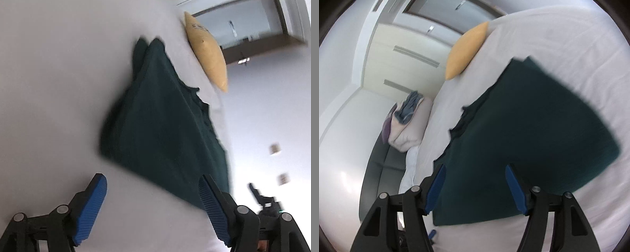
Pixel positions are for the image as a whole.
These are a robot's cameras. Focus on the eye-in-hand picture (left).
- For this image, is the yellow pillow located at (207, 50) less than 0.4m away from the camera? Answer yes or no.
- no
- Please compute the straight-line distance between the yellow pillow located at (207, 50) and the surface at (259, 109). In meters, please.
- 1.628m
- Guess how far the surface at (276, 55) is from the lens. In meters, please.
- 2.298m
- In terms of depth, which comes first from the camera: the surface at (259, 109) or the surface at (228, 221)?
- the surface at (228, 221)
- Distance between the surface at (276, 55) and the surface at (228, 221) please
In meters, please.
- 3.444m
- In three-dimensional space, how far apart are the surface at (72, 235) and the surface at (222, 209)? In meters, please.
- 0.081m
- Find the distance between the surface at (78, 197) and the camera. In meters, please.
- 0.084m
